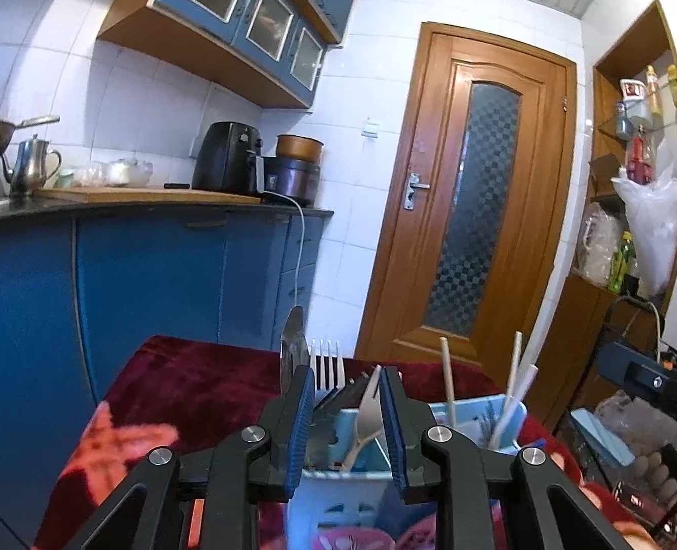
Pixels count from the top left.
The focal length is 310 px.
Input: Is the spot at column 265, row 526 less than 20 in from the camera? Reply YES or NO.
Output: YES
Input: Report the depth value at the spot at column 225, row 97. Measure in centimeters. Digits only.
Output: 126.5
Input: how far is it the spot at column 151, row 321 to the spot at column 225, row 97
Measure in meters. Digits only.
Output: 1.166
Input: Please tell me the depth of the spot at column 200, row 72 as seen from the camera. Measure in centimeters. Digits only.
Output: 102.1
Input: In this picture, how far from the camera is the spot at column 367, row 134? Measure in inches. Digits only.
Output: 56.9
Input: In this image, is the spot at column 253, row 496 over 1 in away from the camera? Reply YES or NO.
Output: YES
